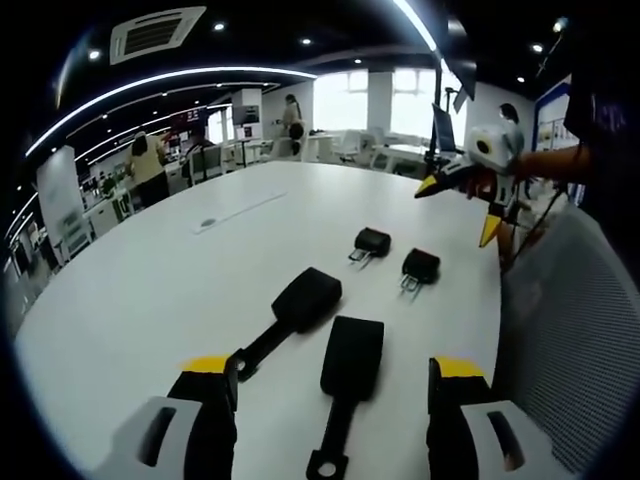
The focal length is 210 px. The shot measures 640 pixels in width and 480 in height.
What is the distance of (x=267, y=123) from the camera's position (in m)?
5.140

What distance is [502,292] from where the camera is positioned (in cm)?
27.3

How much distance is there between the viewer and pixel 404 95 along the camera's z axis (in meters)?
3.214

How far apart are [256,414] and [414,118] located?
4.664 metres

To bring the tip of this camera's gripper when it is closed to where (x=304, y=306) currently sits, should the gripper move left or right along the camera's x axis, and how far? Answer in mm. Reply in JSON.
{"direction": "left", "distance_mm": 31}

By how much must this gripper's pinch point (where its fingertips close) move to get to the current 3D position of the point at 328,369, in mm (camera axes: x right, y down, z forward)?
(-5, 36, 46)

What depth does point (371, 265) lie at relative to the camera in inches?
12.30

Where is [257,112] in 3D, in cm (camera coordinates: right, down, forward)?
(-184.3, -364.4, 421.4)

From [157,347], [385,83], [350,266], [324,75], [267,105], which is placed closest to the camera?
[157,347]

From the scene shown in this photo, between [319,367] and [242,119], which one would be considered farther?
[242,119]

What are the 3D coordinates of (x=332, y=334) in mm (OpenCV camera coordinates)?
(2, 70, 185)

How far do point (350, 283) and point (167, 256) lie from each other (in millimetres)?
367

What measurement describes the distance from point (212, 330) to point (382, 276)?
235 millimetres

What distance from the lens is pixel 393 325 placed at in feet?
0.737

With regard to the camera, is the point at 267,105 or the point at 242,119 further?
the point at 267,105

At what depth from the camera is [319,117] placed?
178.15 inches

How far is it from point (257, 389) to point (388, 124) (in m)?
4.753

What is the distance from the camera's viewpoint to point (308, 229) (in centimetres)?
40.4

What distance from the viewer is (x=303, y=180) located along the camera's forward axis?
0.705m

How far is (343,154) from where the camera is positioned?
11.059 feet

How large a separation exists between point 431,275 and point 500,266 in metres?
0.184

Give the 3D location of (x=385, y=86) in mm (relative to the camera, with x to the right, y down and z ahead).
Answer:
(1151, -3594, 3298)

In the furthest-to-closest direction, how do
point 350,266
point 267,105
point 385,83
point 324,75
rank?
point 267,105, point 324,75, point 385,83, point 350,266

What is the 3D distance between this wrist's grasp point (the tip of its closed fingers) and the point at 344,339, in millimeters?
67

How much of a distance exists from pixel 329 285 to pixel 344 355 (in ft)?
0.283

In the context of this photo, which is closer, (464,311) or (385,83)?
(464,311)

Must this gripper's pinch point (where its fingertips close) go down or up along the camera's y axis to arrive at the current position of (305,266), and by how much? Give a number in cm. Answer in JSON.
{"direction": "up", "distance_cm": 4.5}
